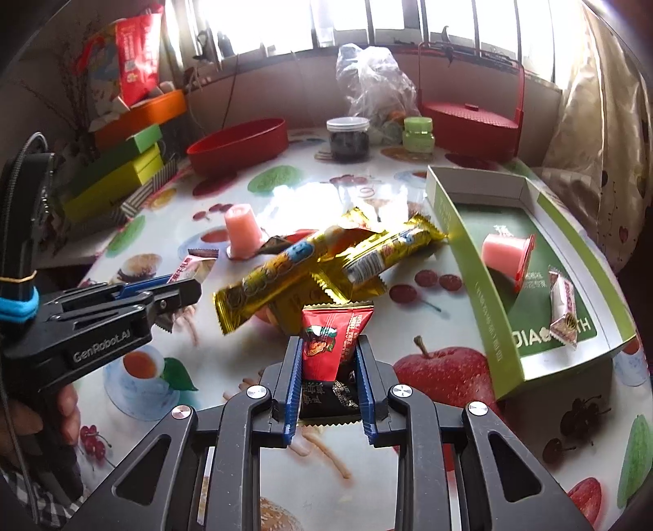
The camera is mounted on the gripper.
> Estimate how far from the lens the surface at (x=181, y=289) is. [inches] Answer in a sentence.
The estimated depth of the surface at (x=181, y=289) from the camera is 5.9 in.
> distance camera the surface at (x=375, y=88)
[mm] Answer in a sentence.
The depth of the surface at (x=375, y=88) is 359 mm.
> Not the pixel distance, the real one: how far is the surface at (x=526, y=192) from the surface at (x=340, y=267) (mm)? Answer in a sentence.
The segment joining the surface at (x=526, y=192) and the surface at (x=340, y=267) has a length of 280 mm.
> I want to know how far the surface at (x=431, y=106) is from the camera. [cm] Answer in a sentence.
The surface at (x=431, y=106) appears at a camera distance of 37.8 cm.
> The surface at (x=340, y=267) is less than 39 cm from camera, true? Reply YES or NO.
YES.
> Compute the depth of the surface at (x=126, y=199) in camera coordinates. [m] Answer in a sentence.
The camera sees the surface at (x=126, y=199) at a depth of 0.364 m.
